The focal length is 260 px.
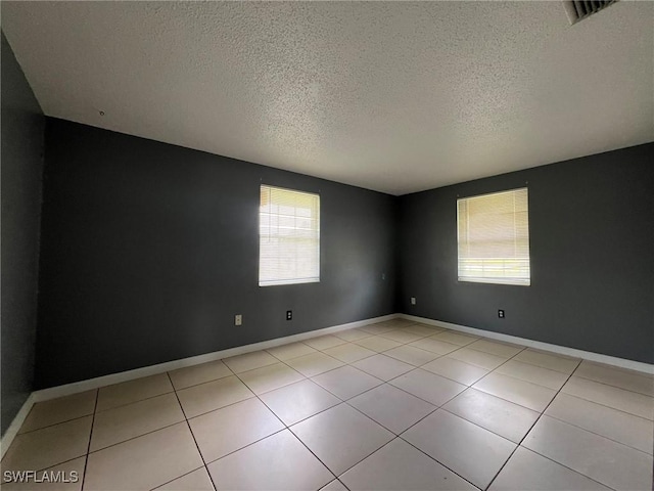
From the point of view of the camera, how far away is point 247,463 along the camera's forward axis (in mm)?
1439

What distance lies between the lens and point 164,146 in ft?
8.86

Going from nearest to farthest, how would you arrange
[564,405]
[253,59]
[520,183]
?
1. [253,59]
2. [564,405]
3. [520,183]

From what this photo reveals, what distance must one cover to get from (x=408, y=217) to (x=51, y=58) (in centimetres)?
463

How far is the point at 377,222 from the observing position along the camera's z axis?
4.67m

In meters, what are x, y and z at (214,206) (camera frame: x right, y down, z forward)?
(-1.31, -0.46, 2.96)

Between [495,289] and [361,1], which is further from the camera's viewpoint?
[495,289]

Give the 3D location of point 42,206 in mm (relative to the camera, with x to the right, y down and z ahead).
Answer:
(-2374, -328, 2133)

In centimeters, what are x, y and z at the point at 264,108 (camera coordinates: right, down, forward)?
(-51, -111, 208)

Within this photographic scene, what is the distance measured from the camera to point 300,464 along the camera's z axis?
1.43 metres

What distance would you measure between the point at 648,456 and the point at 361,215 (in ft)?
12.0

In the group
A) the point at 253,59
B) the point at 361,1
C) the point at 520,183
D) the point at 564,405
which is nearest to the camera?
the point at 361,1

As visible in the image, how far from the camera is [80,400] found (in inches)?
81.7

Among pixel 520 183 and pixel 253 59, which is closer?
pixel 253 59

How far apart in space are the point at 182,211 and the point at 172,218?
13 cm

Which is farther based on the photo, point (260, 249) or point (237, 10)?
point (260, 249)

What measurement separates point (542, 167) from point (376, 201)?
2328mm

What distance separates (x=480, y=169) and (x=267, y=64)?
3.11 meters

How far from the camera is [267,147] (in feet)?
9.30

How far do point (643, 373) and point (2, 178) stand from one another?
17.8 feet

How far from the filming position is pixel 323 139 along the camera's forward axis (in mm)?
2643

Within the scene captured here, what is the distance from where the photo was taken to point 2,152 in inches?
57.3

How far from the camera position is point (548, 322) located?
127 inches
